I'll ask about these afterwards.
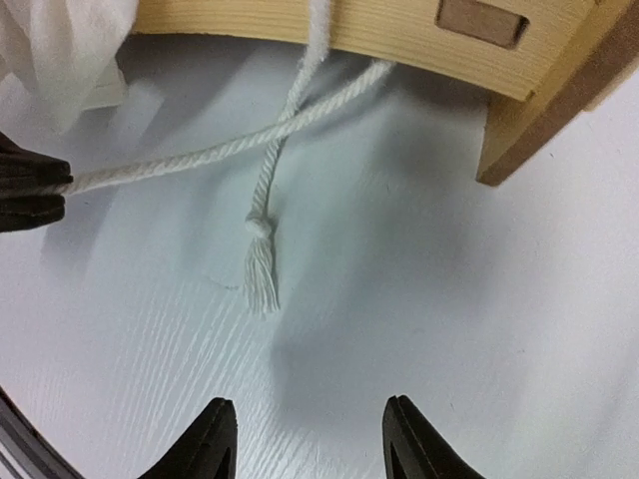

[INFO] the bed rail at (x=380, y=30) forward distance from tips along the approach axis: 0.037 meters
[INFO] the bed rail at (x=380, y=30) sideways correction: 0.020 meters right
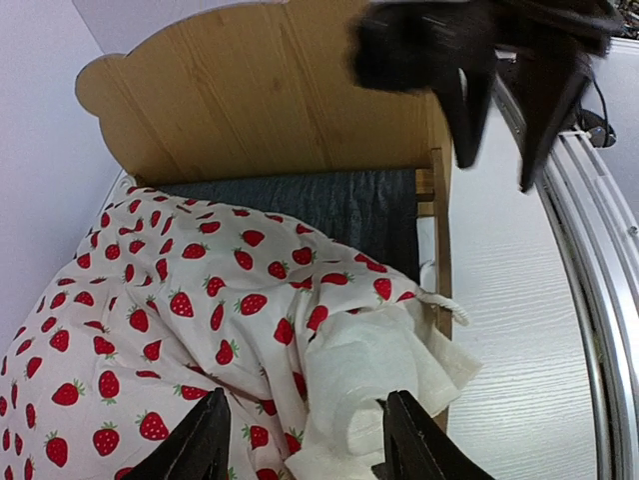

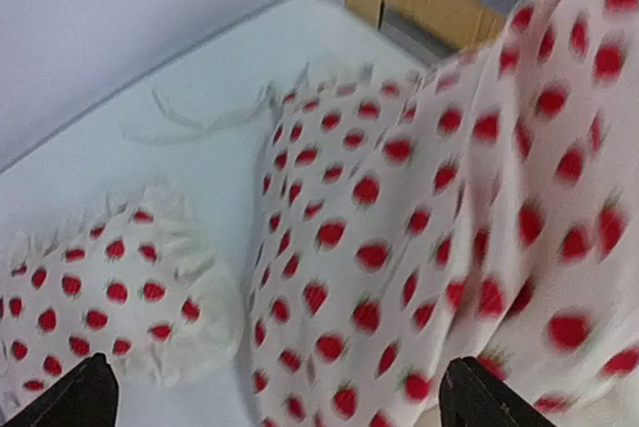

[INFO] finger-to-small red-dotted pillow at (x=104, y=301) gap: 0.254 meters
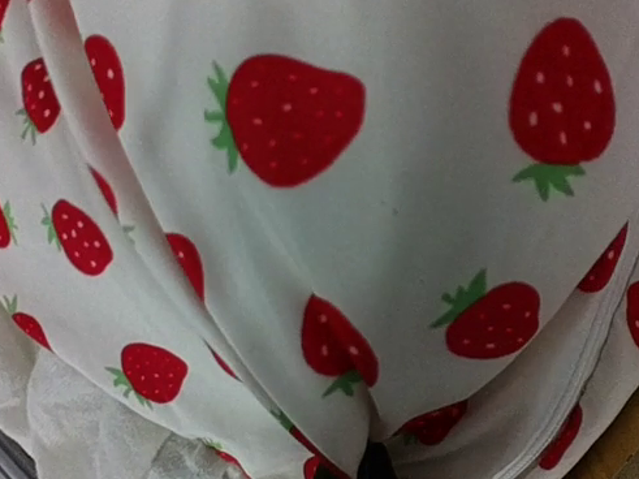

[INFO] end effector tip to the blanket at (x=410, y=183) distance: 0.064 meters
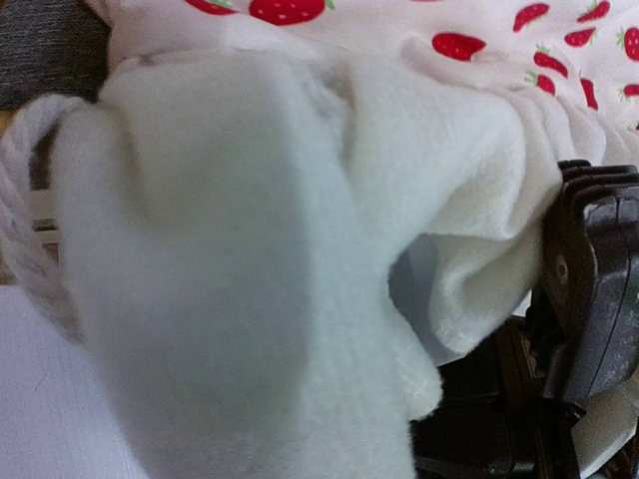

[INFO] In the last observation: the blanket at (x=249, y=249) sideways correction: 0.008 meters left
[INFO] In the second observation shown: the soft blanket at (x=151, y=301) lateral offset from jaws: 0.116 meters left
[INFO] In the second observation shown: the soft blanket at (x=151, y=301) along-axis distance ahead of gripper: 0.122 meters
